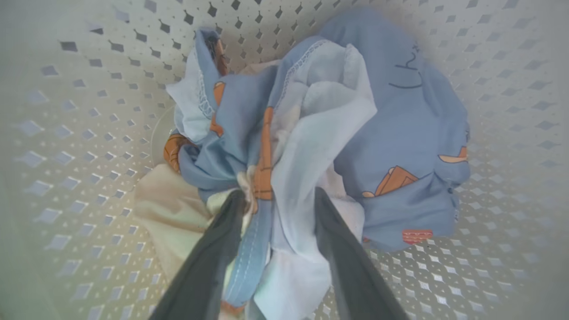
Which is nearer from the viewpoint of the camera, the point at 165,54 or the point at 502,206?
the point at 165,54

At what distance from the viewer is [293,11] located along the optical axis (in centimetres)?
11.7

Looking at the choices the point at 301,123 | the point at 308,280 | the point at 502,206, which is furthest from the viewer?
the point at 502,206

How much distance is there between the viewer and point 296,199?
0.276 feet

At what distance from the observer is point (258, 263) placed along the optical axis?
0.087m

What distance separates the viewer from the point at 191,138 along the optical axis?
0.121m

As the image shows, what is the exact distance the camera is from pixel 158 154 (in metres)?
0.142

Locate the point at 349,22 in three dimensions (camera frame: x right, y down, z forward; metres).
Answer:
(0.034, -0.071, 0.115)

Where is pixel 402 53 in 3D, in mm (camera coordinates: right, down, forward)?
(60, -52, 110)

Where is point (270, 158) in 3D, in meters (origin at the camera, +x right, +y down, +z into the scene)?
(-0.005, 0.001, 0.085)

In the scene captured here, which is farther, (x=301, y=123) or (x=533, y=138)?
(x=533, y=138)

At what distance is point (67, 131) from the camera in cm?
9.3

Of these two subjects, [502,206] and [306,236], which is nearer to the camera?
[306,236]

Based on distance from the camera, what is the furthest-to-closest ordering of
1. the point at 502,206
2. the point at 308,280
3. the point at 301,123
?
the point at 502,206, the point at 308,280, the point at 301,123

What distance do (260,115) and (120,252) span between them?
0.323ft

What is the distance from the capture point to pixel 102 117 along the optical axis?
10.7cm

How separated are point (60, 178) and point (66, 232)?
23mm

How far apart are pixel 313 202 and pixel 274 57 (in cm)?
10.1

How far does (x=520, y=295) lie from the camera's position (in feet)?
0.375

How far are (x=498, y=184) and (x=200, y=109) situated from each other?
201 mm

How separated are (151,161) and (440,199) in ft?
0.583

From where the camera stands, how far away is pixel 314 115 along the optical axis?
8.2cm
